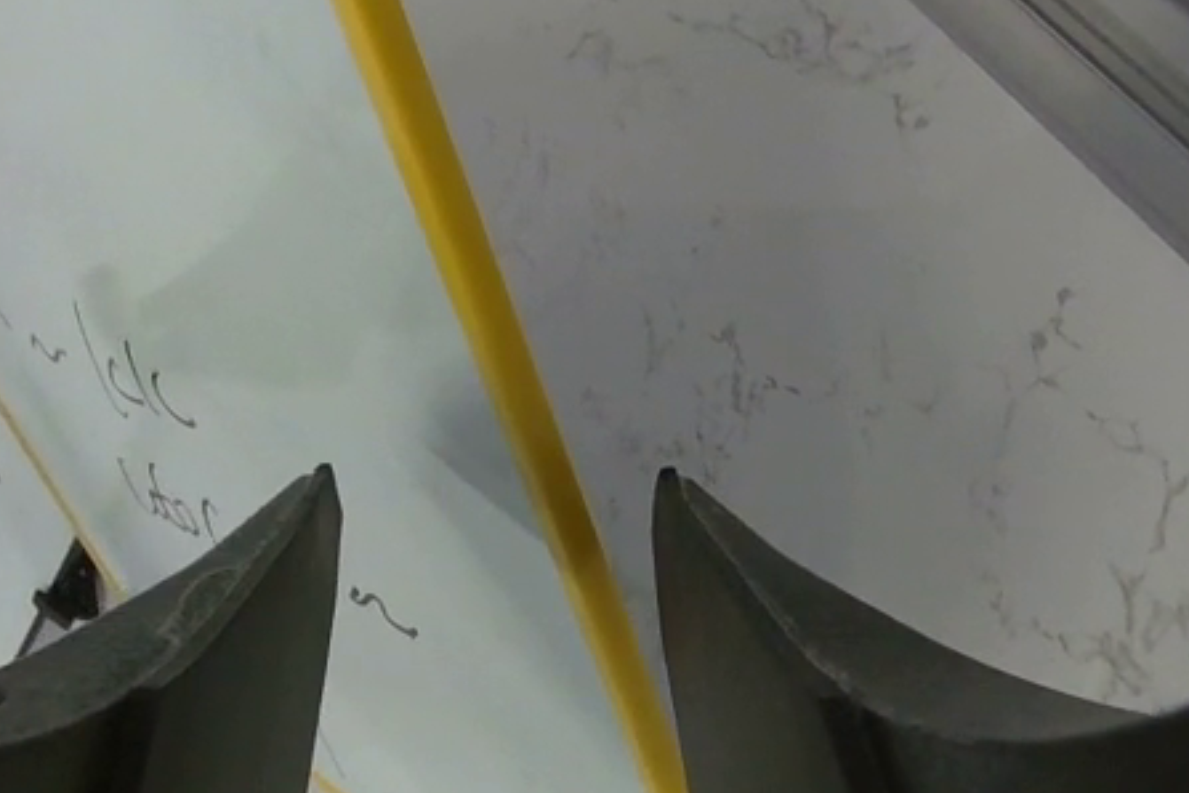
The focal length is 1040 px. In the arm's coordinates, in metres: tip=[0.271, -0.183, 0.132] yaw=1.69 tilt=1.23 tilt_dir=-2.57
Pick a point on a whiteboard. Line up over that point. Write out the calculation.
Whiteboard: pixel (142, 129)
Where the gripper would land: (505, 504)
Gap right in the picture ≈ -0.048 m
Gap up in the picture ≈ 0.062 m
Picture right, in the arm's axes = (cos(yaw), sin(yaw)) = (cos(1.69), sin(1.69)) = (-0.119, 0.993)
Picture up, in the arm's axes = (-sin(yaw), cos(yaw)) = (-0.993, -0.119)
Move = gap right × picture right + gap up × picture up = -0.048 × (-0.119, 0.993) + 0.062 × (-0.993, -0.119) = (-0.056, -0.055) m
New position = tip + move = (0.271, -0.183) + (-0.056, -0.055) = (0.215, -0.238) m
Length of the move = √((-0.056)² + (-0.055)²) = 0.078 m
Lined up to begin with (within 0.02 m)? 0.078 ≥ 0.02, so no
